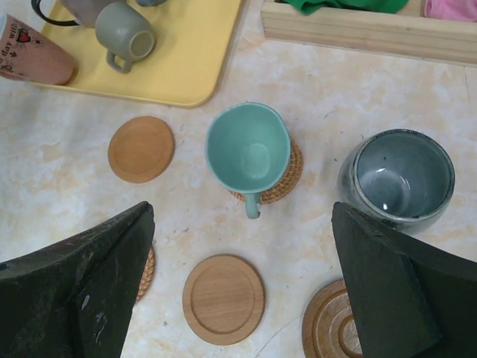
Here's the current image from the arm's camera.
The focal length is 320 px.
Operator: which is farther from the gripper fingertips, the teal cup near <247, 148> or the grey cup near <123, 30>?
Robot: The grey cup.
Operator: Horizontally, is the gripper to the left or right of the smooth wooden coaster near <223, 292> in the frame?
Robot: Right.
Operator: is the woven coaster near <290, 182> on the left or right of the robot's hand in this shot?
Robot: Right.
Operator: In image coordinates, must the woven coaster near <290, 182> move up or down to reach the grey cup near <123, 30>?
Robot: Up.
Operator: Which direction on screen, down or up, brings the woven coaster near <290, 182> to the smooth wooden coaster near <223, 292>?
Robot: Down.
